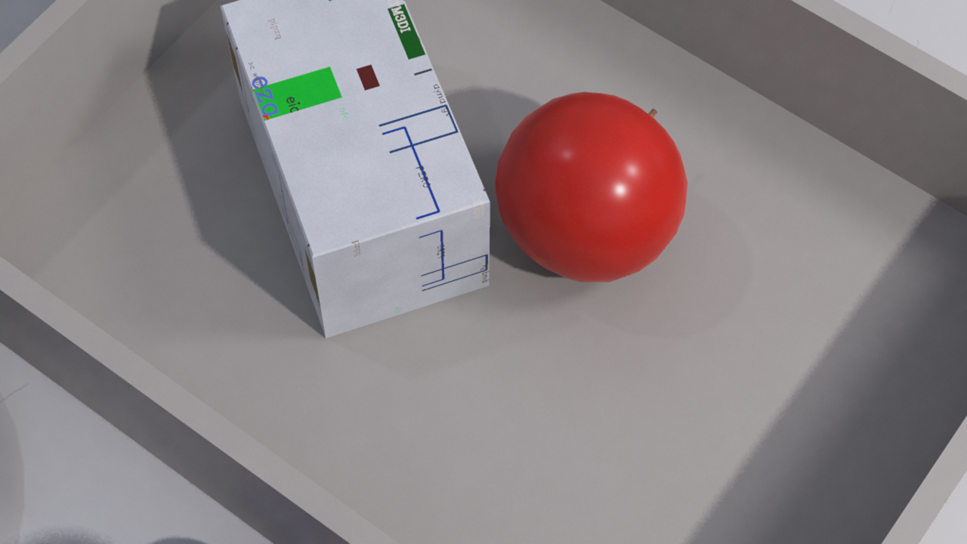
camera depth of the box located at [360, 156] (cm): 69.9
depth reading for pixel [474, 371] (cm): 73.4
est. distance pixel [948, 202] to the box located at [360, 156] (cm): 25.8
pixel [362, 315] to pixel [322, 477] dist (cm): 6.9
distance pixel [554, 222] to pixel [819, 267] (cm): 12.9
